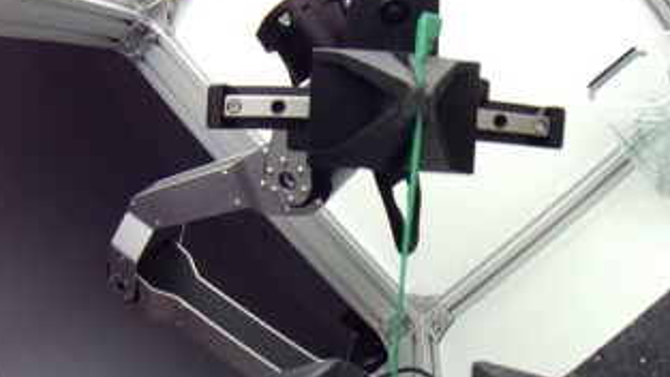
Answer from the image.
Which has the larger depth value, point column 16, row 202 or point column 656, row 345?
=> point column 16, row 202
Depth to point column 120, row 343, please.
=> 1.4 meters
i need the depth for point column 238, row 82
=> 0.8 meters
